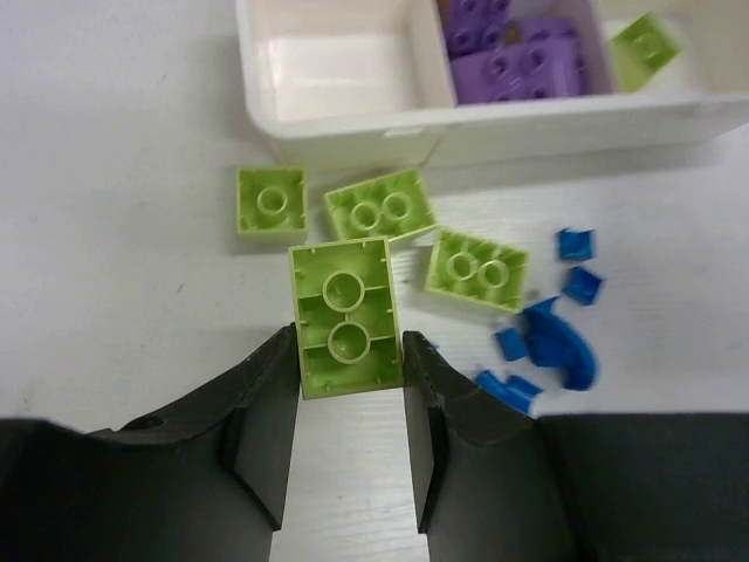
- spatial distance the lime-green lego located at <389, 205> to the lime-green rectangular plastic brick located at <342, 280>: 84 mm
- the lime-green rectangular plastic brick located at <342, 280> width across: 32 mm
- true length of the lime-green rectangular plastic brick located at <342, 280>: 48 mm
